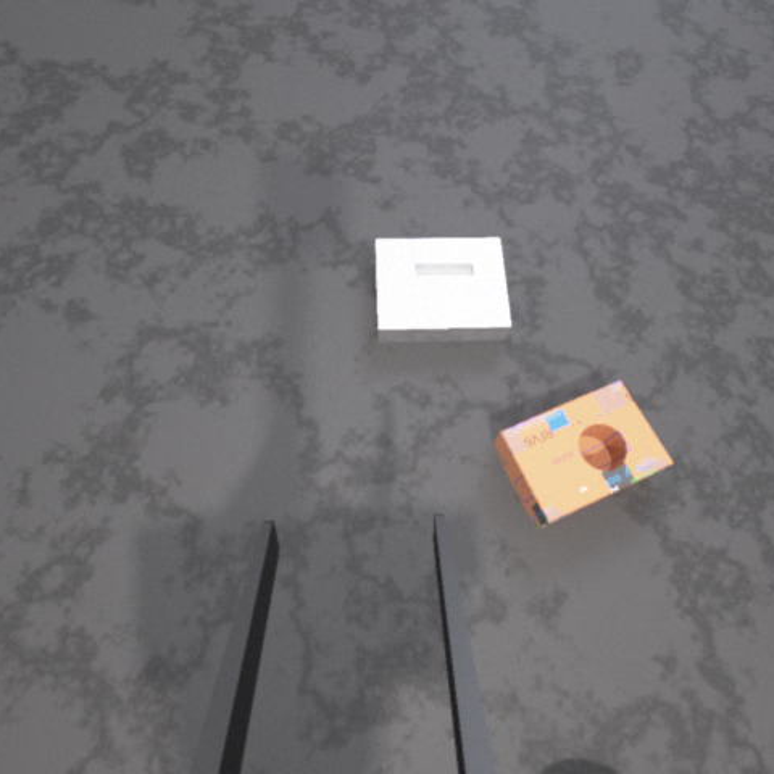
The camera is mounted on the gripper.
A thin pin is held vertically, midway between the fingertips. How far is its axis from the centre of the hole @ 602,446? approximately 113 millimetres
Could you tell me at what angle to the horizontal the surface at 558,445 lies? approximately 0 degrees
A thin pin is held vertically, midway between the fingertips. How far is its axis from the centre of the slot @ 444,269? approximately 148 millimetres
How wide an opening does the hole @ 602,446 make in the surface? approximately 22 millimetres
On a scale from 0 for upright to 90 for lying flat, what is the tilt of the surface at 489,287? approximately 90 degrees
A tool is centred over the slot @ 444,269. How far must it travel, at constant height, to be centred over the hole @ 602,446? approximately 117 millimetres
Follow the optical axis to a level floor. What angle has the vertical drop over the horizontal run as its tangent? approximately 67 degrees
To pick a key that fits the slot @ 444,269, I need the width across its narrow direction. approximately 8 millimetres
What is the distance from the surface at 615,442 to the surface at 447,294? approximately 107 millimetres
